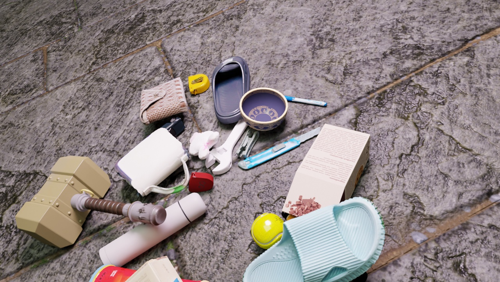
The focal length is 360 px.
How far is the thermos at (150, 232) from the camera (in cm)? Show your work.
Opposite edges: (102, 262), (202, 199)
Actual span across the line of sight ≈ 24.2 cm
Apparent span = √((202 − 102)² + (262 − 199)²) = 118 px
Distance = focal length × actual span ÷ apparent span = 360 × 24.2 ÷ 118 = 73.8 cm
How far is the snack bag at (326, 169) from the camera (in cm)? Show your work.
Opposite edges: (339, 126), (298, 216)
Actual span across the line of sight ≈ 19.0 cm
Apparent span = √((339 − 298)² + (216 − 126)²) = 99 px
Distance = focal length × actual span ÷ apparent span = 360 × 19.0 ÷ 99 = 69.1 cm
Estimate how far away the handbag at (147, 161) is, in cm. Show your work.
Opposite edges: (133, 188), (182, 145)
Actual span across the line of sight ≈ 14.8 cm
Apparent span = √((182 − 133)² + (188 − 145)²) = 65 px
Distance = focal length × actual span ÷ apparent span = 360 × 14.8 ÷ 65 = 82.0 cm
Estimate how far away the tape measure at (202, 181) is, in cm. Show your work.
Opposite edges: (188, 182), (213, 182)
Actual span across the line of sight ≈ 5.5 cm
Apparent span = 213 − 188 = 25 px
Distance = focal length × actual span ÷ apparent span = 360 × 5.5 ÷ 25 = 79.2 cm
